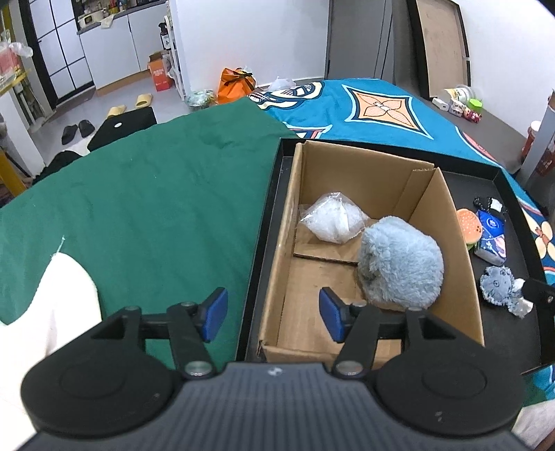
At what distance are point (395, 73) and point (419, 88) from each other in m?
0.096

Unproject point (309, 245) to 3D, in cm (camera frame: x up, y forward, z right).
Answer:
(-1.5, 26.7, 3.8)

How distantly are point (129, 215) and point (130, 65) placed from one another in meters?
2.303

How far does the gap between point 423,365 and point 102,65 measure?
267.9 cm

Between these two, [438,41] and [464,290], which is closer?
[464,290]

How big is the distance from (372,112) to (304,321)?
0.443 m

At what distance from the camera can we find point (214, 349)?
0.726 ft

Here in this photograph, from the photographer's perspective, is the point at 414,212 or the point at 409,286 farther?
the point at 414,212

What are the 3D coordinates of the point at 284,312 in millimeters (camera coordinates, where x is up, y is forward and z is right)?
(-74, 227, 10)

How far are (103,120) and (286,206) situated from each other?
192.2 centimetres

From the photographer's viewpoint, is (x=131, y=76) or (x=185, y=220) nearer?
(x=185, y=220)

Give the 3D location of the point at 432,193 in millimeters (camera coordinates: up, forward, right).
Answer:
(38, 223, 161)

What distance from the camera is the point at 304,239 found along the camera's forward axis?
27.1 cm

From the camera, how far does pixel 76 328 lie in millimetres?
210

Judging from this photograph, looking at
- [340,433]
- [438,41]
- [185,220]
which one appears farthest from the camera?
[438,41]

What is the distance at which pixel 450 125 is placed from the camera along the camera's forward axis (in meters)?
0.440

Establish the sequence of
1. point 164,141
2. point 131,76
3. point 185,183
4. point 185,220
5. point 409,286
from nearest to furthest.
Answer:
point 409,286
point 185,220
point 185,183
point 164,141
point 131,76

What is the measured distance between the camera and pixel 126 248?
294 millimetres

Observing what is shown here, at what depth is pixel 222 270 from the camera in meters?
0.272

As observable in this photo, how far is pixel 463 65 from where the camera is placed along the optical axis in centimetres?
61.4

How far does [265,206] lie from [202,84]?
125.4 centimetres

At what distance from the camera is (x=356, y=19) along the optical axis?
98.6 cm

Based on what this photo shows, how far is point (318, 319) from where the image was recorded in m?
0.224
